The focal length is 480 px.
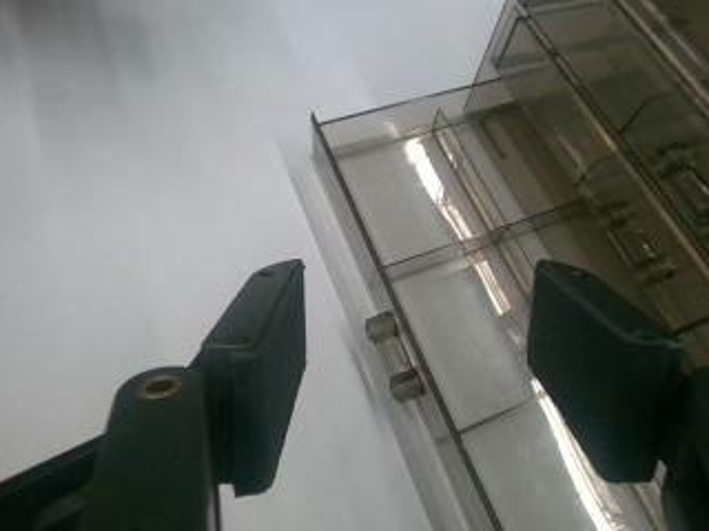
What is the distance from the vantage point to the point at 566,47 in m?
0.190

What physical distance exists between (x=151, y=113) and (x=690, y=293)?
254 millimetres

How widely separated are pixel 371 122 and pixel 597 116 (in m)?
0.115

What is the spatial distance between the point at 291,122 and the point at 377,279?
10.5 centimetres

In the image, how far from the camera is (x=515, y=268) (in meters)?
0.228

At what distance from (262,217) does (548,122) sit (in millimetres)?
137

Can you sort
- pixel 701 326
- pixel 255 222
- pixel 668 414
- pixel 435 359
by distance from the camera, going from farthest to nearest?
1. pixel 255 222
2. pixel 435 359
3. pixel 701 326
4. pixel 668 414

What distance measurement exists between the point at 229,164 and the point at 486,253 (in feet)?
0.437

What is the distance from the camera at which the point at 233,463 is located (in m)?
0.069

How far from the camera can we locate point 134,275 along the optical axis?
21.0cm

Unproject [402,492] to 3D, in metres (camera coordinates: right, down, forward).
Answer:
(0.018, 0.086, 0.181)

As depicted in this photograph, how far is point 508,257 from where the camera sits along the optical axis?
0.755 feet

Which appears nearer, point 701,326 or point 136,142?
point 701,326

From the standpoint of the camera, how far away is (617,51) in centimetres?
16.9

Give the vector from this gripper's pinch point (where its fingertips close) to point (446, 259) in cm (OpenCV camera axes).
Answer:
(3.2, -0.9, 11.4)

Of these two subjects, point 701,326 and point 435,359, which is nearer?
point 701,326

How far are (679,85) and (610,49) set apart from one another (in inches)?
1.22

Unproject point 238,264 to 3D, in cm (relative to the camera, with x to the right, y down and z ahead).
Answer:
(-5.2, 0.0, 21.7)

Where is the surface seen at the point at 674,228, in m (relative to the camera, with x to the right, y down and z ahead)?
(0.112, -0.013, 0.165)

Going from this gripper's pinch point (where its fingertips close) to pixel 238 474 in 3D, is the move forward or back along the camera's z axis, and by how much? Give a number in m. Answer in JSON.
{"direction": "back", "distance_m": 0.043}

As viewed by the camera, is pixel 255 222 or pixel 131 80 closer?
pixel 255 222

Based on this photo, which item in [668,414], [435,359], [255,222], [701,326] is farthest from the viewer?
[255,222]

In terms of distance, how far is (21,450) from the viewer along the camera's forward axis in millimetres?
176

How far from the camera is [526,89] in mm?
217

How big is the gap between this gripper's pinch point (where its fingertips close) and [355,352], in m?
0.097

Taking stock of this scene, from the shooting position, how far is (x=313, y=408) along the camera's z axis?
0.630 ft

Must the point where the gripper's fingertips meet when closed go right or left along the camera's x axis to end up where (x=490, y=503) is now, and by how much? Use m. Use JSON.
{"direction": "right", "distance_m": 0.038}
